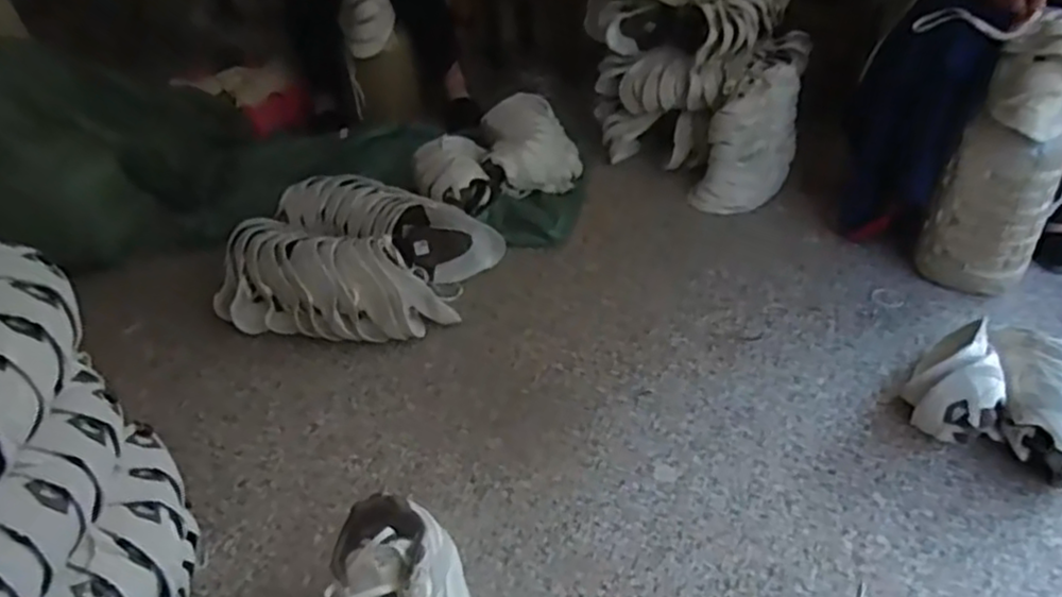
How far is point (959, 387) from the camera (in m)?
1.014
